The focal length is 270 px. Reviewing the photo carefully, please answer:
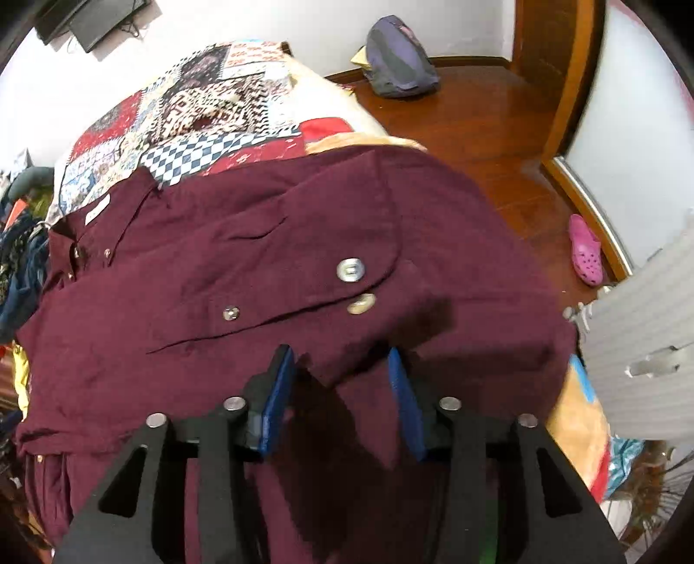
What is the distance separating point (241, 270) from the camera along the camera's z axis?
0.544 feet

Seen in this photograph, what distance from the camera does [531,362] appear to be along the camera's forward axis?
0.389 ft

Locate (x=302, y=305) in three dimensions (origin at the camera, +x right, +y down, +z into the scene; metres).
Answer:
(-0.019, 0.010, 0.148)

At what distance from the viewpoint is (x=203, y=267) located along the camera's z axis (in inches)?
6.84

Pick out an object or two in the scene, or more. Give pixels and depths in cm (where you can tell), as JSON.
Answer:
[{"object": "wooden floor", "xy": [499, 129], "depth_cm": 82.7}, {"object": "grey bag", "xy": [399, 57]}, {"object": "sleeve cuff", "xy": [347, 242], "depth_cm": 15.5}, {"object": "pink shoe", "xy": [586, 249]}]

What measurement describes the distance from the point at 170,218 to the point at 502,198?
87.4 cm

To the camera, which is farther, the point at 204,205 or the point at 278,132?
the point at 278,132

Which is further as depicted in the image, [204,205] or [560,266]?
[560,266]

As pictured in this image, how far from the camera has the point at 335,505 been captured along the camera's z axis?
0.332 ft

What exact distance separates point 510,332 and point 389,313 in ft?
0.238

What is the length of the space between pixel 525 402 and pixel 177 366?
20.8cm

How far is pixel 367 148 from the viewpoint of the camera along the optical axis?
0.197 meters

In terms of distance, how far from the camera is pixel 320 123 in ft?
1.081

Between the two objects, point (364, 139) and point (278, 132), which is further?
point (278, 132)

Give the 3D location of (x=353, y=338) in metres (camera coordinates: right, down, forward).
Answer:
(0.008, 0.025, 0.133)

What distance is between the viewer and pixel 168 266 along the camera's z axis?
185 millimetres

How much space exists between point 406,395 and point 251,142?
0.301m

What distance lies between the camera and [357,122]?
13.73 inches
